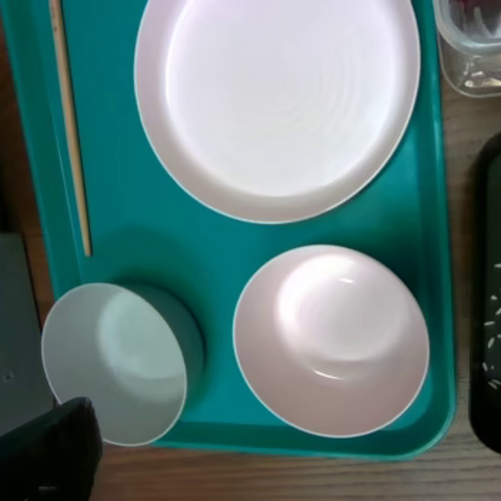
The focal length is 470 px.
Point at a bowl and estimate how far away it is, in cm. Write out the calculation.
Location: (330, 329)
Opposite edges: (259, 270), (401, 412)
Size in pixels = √((401 - 259)² + (412 - 270)²) = 201 px
True size ≈ 12.0 cm
Depth = focal length × true size / size in pixels = 470 × 12.0 / 201 = 28.1 cm
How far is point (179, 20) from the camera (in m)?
0.304
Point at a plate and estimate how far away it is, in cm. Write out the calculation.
Location: (276, 79)
Opposite edges: (139, 112), (411, 112)
Size in pixels = 411 - 139 = 272 px
True size ≈ 18.0 cm
Depth = focal length × true size / size in pixels = 470 × 18.0 / 272 = 31.1 cm
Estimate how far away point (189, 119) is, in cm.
31.7
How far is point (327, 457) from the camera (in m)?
0.344
